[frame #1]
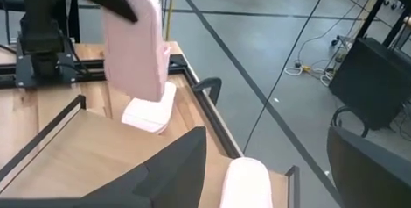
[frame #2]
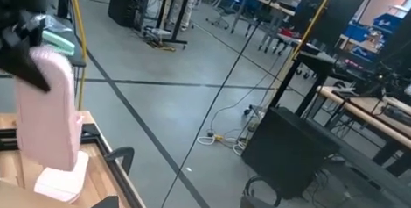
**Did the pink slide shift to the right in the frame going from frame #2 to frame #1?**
Yes

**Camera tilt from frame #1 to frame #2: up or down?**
Up

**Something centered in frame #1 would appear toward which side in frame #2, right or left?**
Left

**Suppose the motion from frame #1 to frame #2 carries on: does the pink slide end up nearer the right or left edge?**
Left

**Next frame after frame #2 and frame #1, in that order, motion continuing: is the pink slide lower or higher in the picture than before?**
Higher

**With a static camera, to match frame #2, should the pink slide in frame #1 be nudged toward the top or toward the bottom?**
Toward the bottom

